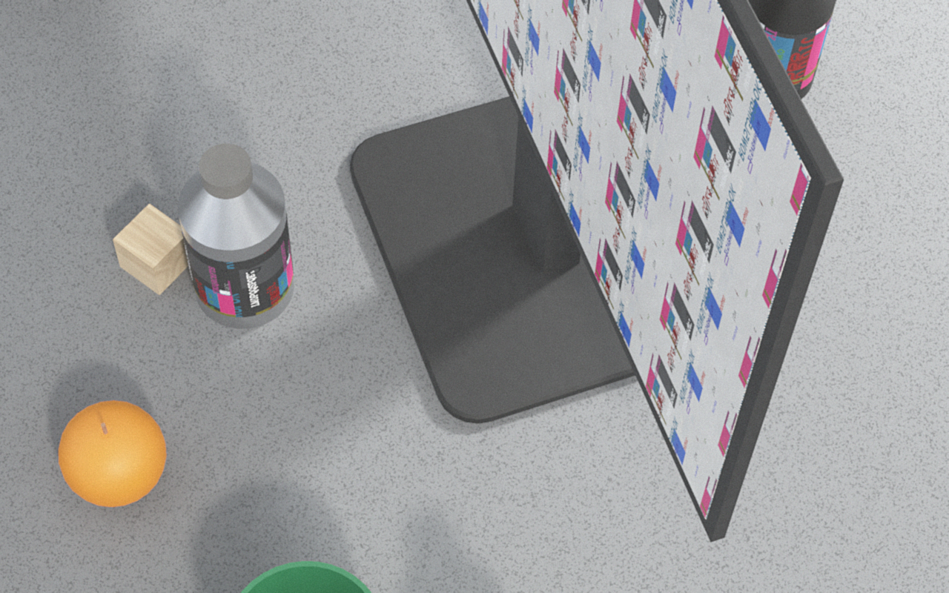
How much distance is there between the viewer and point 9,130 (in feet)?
4.331

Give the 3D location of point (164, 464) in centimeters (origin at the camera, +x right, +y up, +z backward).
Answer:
(-18.3, -9.9, -117.4)

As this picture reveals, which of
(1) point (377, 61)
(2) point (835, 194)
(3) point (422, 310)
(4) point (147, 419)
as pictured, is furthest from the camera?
(1) point (377, 61)

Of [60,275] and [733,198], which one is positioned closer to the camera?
[733,198]

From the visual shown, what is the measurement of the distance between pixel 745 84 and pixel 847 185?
0.550 meters

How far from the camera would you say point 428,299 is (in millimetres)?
1251

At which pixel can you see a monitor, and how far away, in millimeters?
(648, 210), 959 millimeters

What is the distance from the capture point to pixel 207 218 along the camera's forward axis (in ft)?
3.804

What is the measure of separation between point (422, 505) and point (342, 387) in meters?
0.094

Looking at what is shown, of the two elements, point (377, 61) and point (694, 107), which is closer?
point (694, 107)

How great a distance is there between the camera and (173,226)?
1.246 meters

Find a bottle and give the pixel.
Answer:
(236, 239)

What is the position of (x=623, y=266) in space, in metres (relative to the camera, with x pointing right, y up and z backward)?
(0.077, 0.016, -1.032)

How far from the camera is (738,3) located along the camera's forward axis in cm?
77.2

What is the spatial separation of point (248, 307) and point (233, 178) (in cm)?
11.5

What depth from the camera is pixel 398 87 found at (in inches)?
52.89

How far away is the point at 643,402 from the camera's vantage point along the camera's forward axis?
4.034 ft

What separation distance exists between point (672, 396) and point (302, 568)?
0.751 feet

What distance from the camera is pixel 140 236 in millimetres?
1242
